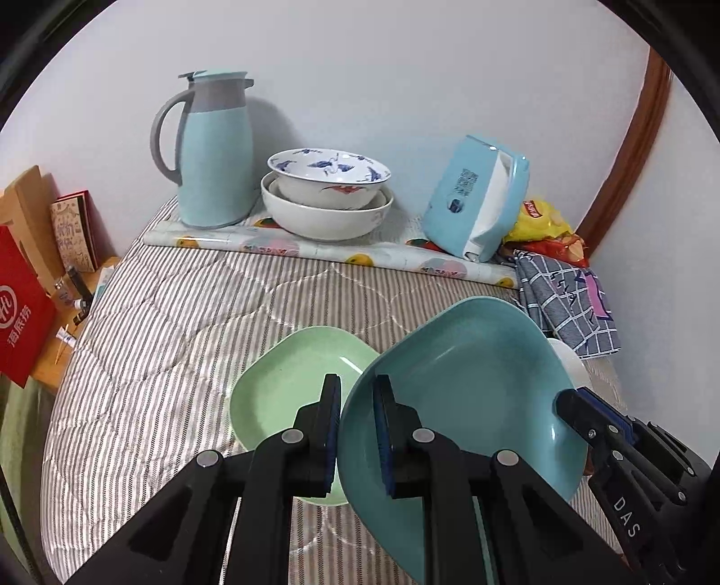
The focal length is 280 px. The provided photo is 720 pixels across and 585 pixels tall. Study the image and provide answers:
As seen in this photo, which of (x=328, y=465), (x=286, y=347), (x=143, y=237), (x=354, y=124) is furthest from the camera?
(x=354, y=124)

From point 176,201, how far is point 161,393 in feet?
1.219

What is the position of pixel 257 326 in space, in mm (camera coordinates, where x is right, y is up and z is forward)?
(-107, -14, 289)

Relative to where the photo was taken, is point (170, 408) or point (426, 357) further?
point (170, 408)

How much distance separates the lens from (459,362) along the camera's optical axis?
14.3 cm

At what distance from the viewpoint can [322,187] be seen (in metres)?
0.308

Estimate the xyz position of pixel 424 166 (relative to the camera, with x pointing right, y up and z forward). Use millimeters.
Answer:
(129, 276, 457)

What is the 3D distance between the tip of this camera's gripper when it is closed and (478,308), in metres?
0.078

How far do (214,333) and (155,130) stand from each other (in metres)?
0.277

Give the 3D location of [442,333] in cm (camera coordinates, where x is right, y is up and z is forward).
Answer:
(4.4, -1.0, 13.7)

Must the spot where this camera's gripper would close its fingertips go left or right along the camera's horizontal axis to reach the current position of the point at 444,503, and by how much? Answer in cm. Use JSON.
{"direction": "right", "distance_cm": 2.1}

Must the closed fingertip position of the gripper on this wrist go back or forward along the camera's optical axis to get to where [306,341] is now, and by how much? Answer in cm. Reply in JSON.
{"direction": "forward", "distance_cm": 12.5}

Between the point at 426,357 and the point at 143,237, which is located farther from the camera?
the point at 143,237

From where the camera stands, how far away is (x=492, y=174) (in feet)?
1.078

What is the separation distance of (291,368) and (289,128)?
1.297 feet

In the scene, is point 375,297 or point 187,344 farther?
point 375,297

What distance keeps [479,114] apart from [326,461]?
55.5cm

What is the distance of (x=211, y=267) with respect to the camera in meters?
0.328

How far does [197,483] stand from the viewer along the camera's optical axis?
0.179 feet

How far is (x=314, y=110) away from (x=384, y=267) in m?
0.295

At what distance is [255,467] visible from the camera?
63mm

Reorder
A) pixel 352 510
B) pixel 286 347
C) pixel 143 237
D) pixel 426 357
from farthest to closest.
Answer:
1. pixel 143 237
2. pixel 286 347
3. pixel 352 510
4. pixel 426 357

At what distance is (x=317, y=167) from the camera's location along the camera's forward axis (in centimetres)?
42.1

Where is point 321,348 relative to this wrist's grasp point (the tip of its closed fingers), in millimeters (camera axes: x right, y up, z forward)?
(-33, 1, 130)

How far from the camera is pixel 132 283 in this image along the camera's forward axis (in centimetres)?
28.2

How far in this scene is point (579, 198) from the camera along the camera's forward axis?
0.485m

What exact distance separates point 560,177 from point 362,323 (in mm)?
585
